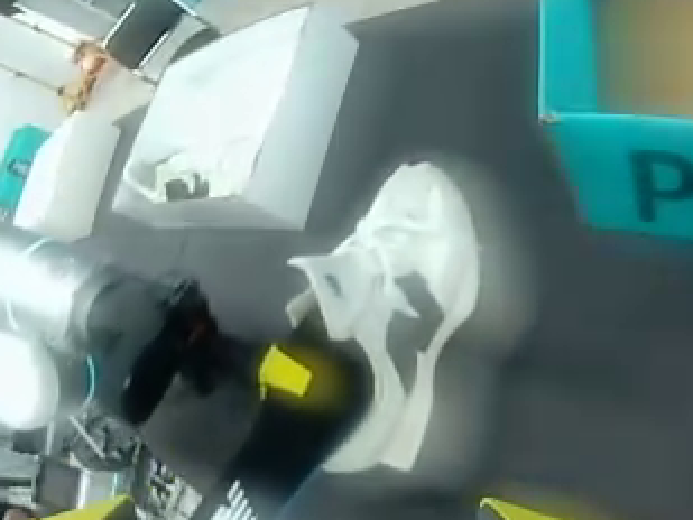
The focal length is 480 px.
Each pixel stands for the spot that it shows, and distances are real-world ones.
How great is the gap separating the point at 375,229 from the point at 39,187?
107.8 cm

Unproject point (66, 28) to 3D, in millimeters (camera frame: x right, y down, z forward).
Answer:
(-2680, -2443, 3717)

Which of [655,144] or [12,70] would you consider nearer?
[655,144]

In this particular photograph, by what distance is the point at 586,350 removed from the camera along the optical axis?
13.32 inches

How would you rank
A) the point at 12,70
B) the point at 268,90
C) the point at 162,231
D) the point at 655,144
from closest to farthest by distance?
1. the point at 655,144
2. the point at 268,90
3. the point at 162,231
4. the point at 12,70

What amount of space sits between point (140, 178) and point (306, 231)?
1.089 ft

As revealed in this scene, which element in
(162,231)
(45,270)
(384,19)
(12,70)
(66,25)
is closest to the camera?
(45,270)

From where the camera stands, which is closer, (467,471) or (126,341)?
(126,341)

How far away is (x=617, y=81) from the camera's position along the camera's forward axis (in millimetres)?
375

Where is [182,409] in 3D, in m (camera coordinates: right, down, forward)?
(-0.232, 0.207, 0.617)

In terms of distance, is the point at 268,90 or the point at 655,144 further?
the point at 268,90

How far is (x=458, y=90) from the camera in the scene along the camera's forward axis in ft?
1.628

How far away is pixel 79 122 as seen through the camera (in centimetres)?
103.3

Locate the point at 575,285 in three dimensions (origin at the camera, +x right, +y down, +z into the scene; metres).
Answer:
(0.190, 0.016, 0.360)

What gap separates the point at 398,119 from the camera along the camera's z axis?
0.534m

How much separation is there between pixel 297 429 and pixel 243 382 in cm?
24.3

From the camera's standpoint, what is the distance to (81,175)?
1.039 meters

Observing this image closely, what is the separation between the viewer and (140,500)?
181.1 centimetres

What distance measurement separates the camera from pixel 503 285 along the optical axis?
0.400 metres

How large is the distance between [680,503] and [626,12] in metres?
0.456

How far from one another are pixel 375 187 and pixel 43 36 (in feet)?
15.766

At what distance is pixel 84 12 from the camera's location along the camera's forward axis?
3.799 m

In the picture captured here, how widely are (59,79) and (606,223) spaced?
16.146 feet
